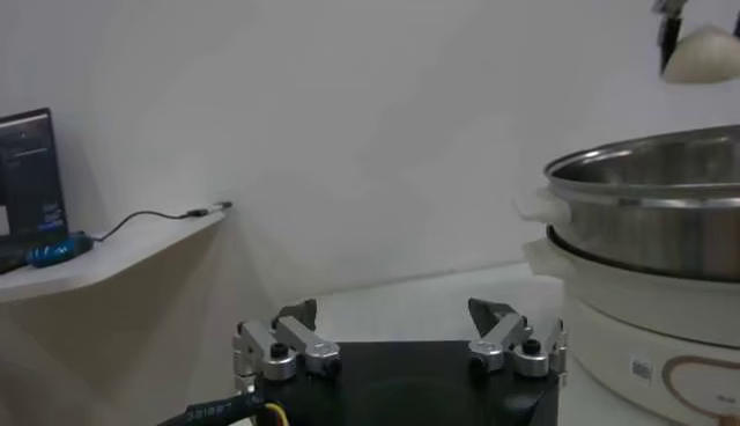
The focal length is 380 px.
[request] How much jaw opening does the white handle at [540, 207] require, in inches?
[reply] 2.0 inches.
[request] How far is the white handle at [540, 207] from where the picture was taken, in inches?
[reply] 14.7 inches.
